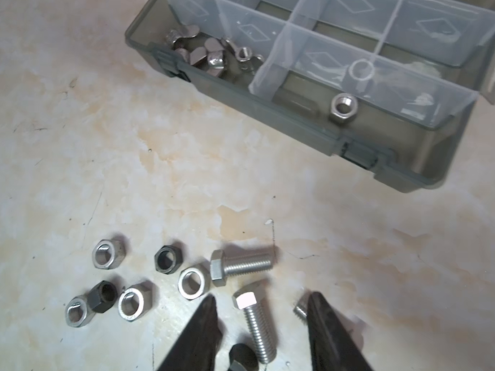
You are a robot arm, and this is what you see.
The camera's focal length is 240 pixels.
Relative to the gripper, which way, right or left in the camera view, is the hex nut @ column 101, row 299's sideways misalignment? Answer: left
With image x growing to the right, if the target is the hex nut @ column 101, row 299 and the gripper is at the silver screw @ column 248, row 298, is the error (target x minus gripper x) negative or positive? Answer: negative
